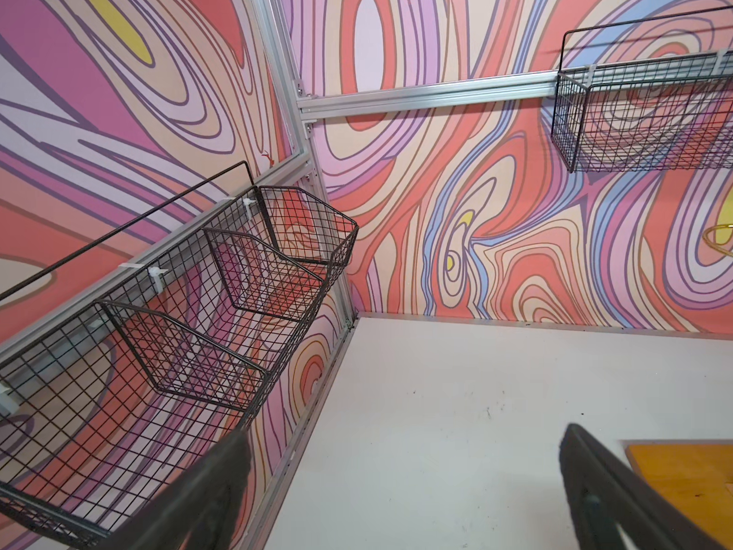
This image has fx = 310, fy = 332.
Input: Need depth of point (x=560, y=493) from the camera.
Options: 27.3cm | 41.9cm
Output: 41.9cm
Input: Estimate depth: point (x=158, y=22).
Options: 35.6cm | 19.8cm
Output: 35.6cm
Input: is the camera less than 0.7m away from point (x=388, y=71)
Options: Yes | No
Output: Yes
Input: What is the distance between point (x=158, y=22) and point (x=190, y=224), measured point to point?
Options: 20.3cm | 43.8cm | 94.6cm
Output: 20.3cm
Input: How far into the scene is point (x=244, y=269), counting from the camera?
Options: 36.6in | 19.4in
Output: 19.4in
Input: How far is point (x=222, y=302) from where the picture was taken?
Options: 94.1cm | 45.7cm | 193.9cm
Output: 45.7cm
